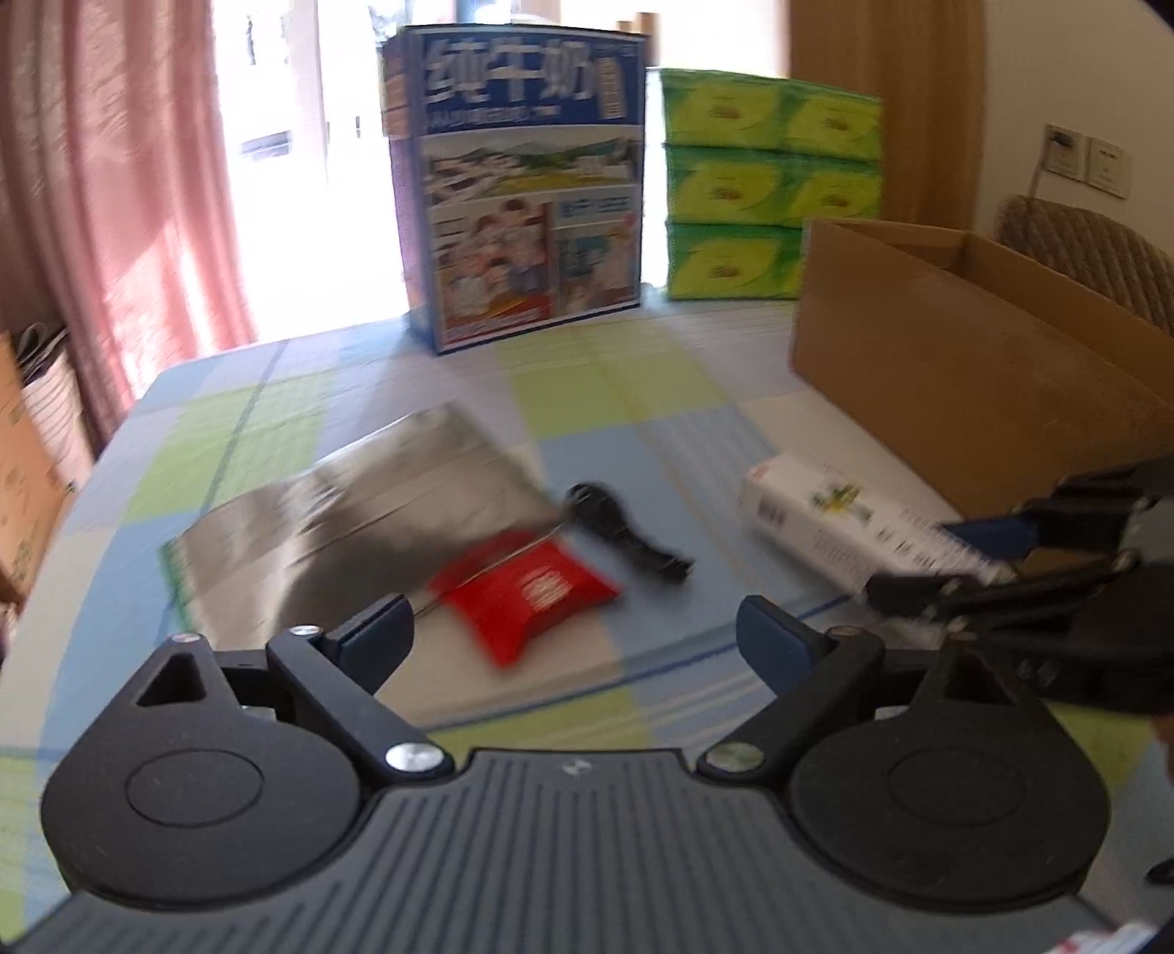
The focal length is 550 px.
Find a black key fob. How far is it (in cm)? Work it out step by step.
Location: (624, 529)
Endpoints: (566, 492), (691, 573)
Size in pixels = √((691 - 566)² + (573 - 492)²) = 149 px
True size ≈ 7.4 cm
Distance from the camera = focal length × true size / size in pixels = 550 × 7.4 / 149 = 27.3 cm
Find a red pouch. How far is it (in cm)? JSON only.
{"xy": [524, 590], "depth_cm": 21.7}
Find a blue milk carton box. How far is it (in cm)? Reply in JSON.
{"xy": [524, 190], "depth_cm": 41.0}
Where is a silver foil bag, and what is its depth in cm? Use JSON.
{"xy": [345, 514], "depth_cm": 20.8}
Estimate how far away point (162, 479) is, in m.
0.310
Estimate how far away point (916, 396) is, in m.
0.291
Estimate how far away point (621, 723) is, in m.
0.189
